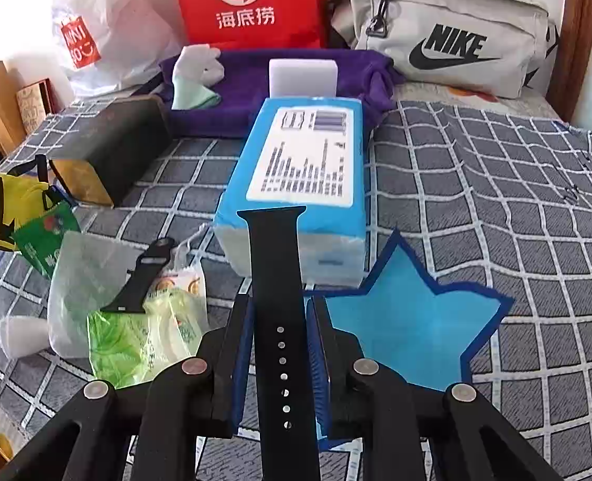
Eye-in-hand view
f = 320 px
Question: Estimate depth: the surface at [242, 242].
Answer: Approx. 19.1 cm.

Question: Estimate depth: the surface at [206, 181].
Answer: Approx. 29.5 cm.

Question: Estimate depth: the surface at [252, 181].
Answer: Approx. 20.1 cm.

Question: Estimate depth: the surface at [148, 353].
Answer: Approx. 15.9 cm.

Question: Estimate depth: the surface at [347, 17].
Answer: Approx. 40.1 cm.

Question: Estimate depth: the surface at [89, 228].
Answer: Approx. 26.3 cm.

